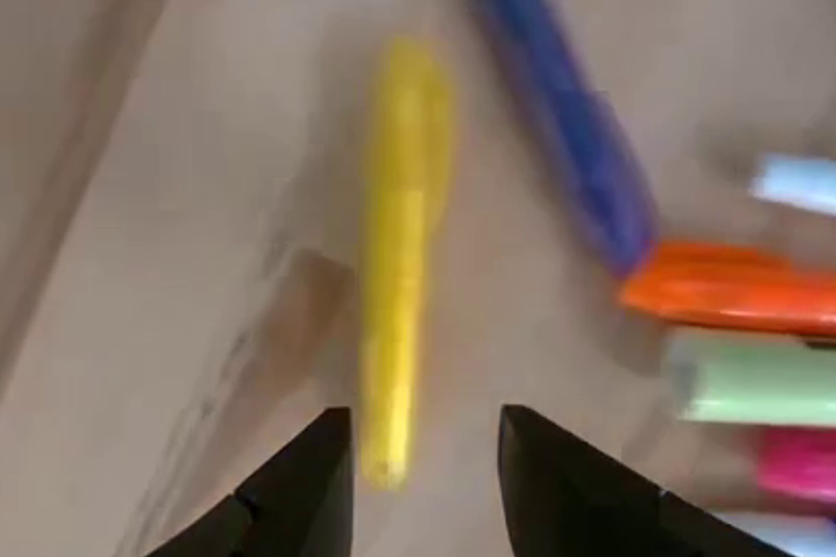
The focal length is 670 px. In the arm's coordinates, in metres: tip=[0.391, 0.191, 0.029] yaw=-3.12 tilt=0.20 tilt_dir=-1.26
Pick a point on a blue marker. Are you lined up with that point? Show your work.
Blue marker: pixel (579, 130)
Where the gripper would land: (424, 381)
Error right in the picture ≈ 0.028 m
Error up in the picture ≈ 0.050 m
Picture right, in the arm's axes = (cos(yaw), sin(yaw)) = (cos(-3.12), sin(-3.12)) = (-1.000, -0.022)
Picture up, in the arm's axes = (-sin(yaw), cos(yaw)) = (0.022, -1.000)
Move = error right × picture right + error up × picture up = 0.028 × (-1.000, -0.022) + 0.050 × (0.022, -1.000) = (-0.027, -0.051) m
Target = tip + move = (0.391, 0.191) + (-0.027, -0.051) = (0.364, 0.140) m
Length of the move = √((-0.027)² + (-0.051)²) = 0.058 m
Lined up (within 0.02 m)? 0.058 ≥ 0.02, so no
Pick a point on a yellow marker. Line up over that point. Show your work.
Yellow marker: pixel (413, 93)
Where the gripper would land: (424, 381)
Error right in the picture ≈ -0.003 m
Error up in the picture ≈ 0.057 m
Picture right, in the arm's axes = (cos(yaw), sin(yaw)) = (cos(-3.12), sin(-3.12)) = (-1.000, -0.022)
Picture up, in the arm's axes = (-sin(yaw), cos(yaw)) = (0.022, -1.000)
Move = error right × picture right + error up × picture up = -0.003 × (-1.000, -0.022) + 0.057 × (0.022, -1.000) = (0.004, -0.057) m
Target = tip + move = (0.391, 0.191) + (0.004, -0.057) = (0.395, 0.134) m
Length of the move = √(0.004² + (-0.057)²) = 0.057 m
Lined up already (within 0.02 m)? 0.057 ≥ 0.02, so no
